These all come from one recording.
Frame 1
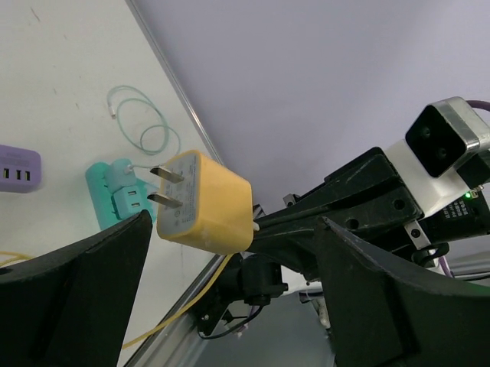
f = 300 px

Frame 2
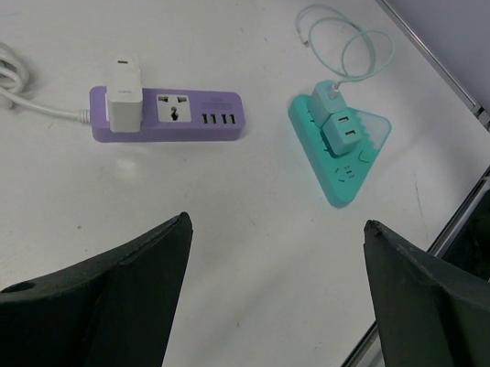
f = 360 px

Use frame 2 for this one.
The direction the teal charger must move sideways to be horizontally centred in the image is left.
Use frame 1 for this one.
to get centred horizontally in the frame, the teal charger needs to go right.
